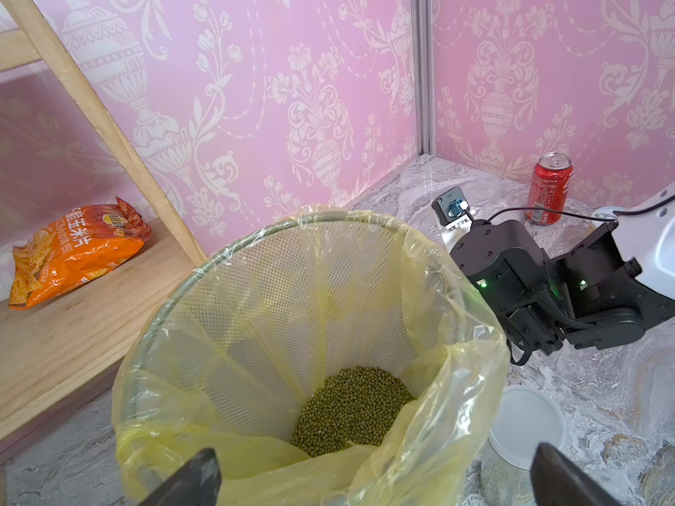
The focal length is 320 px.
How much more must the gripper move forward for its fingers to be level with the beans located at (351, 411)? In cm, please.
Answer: 24.1 cm
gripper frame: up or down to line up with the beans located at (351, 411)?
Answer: down
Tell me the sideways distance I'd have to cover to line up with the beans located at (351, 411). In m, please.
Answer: left 0.033 m
